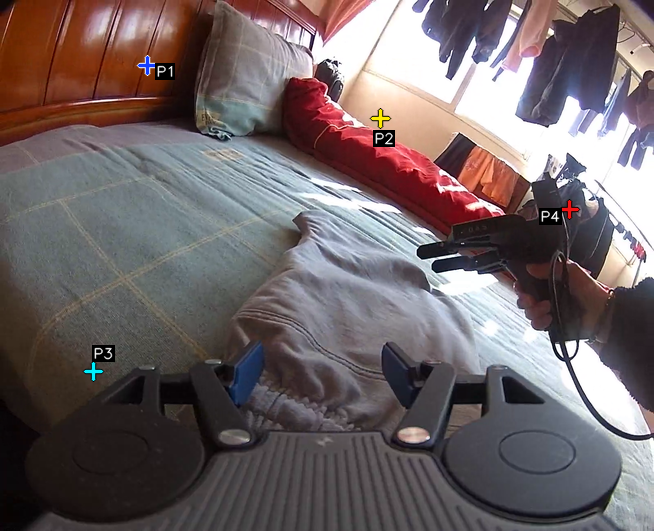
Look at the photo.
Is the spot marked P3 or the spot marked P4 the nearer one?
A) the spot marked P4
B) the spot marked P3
B
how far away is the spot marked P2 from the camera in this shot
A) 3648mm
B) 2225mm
B
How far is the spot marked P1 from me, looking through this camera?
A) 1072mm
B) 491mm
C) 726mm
B
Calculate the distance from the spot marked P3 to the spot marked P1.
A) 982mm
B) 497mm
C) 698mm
C
